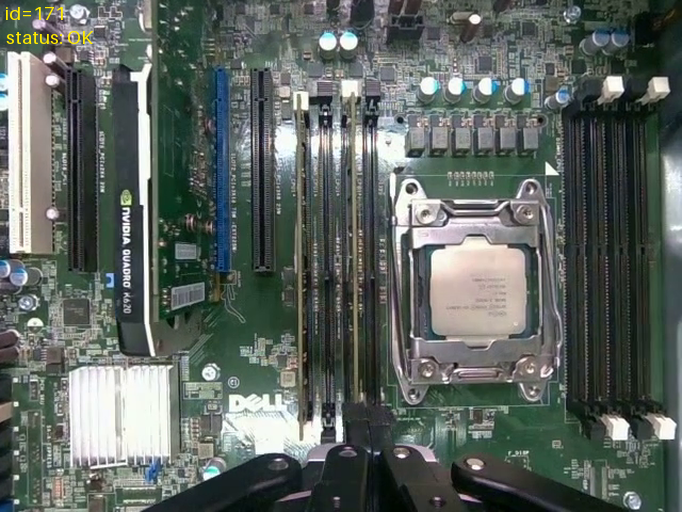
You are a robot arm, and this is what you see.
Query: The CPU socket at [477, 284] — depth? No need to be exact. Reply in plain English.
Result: 0.19 meters, roughly.
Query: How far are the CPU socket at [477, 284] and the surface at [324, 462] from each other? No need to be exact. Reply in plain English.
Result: About 0.11 meters apart.
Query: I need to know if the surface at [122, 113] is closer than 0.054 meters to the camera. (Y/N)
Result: N
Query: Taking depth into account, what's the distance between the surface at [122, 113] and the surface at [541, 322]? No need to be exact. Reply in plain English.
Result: Looks like 0.18 meters.
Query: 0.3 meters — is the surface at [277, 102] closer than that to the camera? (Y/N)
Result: Y
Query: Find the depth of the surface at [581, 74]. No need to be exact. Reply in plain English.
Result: Roughly 0.20 meters from the viewpoint.
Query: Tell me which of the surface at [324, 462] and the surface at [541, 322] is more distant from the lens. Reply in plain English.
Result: The surface at [541, 322] is deeper.
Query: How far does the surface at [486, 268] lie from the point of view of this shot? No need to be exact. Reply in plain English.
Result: About 0.19 meters.
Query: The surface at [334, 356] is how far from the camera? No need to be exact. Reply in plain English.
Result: That's 0.19 meters.
